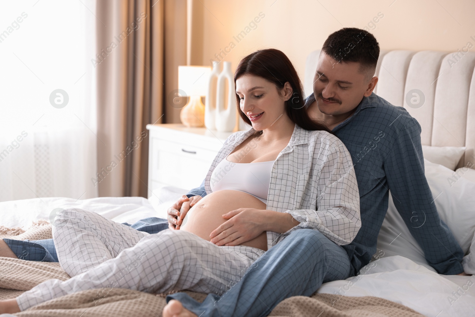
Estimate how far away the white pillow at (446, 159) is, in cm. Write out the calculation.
Endpoints: (422, 150), (464, 151)
True span ≈ 18.2 cm
Apparent span = √((464 - 422)² + (151 - 150)²) = 42 px
Focal length ≈ 410 px
Depth = focal length · true span / apparent span = 410 · 18.2 / 42 = 177.7 cm
